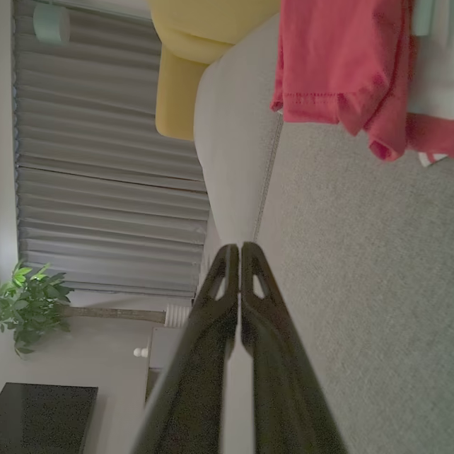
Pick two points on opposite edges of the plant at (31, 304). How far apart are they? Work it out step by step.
Actual size: about 74.8 cm
Opposite edges: (29, 353), (33, 273)
Size in the image = sqrt((33 - 29)^2 + (353 - 273)^2) = 80 px
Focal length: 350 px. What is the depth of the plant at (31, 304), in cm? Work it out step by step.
Depth = focal length * actual size / size in the image = 350 * 74.8 / 80 = 327.2 cm
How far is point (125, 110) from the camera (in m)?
3.54
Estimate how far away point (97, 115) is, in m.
3.51
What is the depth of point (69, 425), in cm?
250.3
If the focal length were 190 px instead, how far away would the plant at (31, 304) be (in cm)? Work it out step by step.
Depth = focal length * actual size / size in the image = 190 * 74.8 / 80 = 177.7 cm
